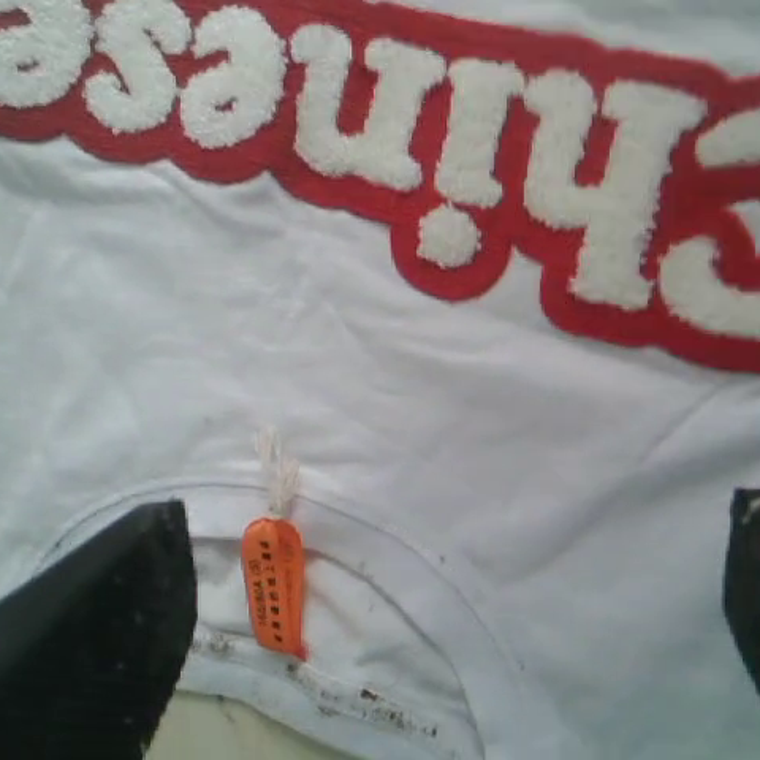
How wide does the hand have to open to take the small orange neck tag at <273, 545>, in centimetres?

1.8 cm, roughly.

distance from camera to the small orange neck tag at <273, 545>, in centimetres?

Estimated at 24.9 cm.

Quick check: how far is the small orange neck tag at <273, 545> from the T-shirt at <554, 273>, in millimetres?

I get 124 mm.

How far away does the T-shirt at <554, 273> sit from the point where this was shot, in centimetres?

Looks like 24.0 cm.

